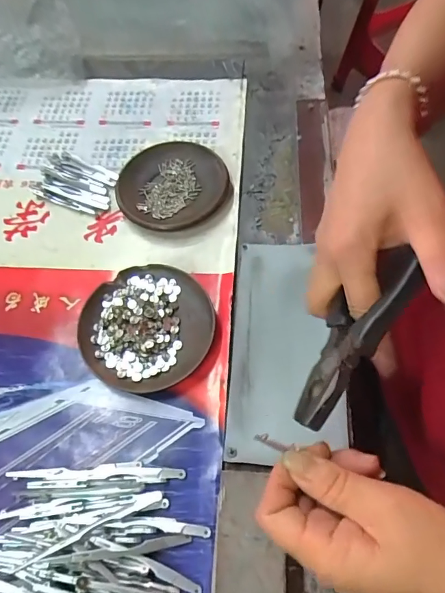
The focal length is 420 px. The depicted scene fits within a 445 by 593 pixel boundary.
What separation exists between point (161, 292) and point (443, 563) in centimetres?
27.4

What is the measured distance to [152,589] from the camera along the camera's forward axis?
0.281 metres

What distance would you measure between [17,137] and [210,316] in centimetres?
34.6

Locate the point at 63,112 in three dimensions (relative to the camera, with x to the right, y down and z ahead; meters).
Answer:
(-0.200, -0.231, 0.524)

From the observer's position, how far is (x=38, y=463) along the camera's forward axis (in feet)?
1.077

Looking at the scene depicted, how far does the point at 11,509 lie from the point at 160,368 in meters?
0.149

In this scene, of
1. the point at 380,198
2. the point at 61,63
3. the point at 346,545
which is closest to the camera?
the point at 346,545

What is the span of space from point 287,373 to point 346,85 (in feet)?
4.518

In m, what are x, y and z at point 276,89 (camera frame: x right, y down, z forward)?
(0.066, -0.254, 0.511)

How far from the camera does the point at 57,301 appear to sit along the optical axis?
39.6 cm

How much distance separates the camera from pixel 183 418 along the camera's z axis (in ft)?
1.110

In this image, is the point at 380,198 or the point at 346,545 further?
the point at 380,198

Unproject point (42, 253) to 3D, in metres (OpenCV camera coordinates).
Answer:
(-0.182, -0.044, 0.423)

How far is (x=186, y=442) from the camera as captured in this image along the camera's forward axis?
0.330 meters

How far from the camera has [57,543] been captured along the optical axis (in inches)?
11.25

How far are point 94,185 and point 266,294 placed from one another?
22.7cm

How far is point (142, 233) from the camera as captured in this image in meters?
0.427

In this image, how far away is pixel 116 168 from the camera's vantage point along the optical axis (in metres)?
0.472

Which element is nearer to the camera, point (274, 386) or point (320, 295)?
point (320, 295)

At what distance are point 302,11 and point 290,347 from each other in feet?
1.648

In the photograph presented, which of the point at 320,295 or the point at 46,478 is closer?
the point at 320,295

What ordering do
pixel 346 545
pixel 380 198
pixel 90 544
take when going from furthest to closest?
pixel 90 544 → pixel 380 198 → pixel 346 545

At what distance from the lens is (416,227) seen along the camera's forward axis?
9.02 inches
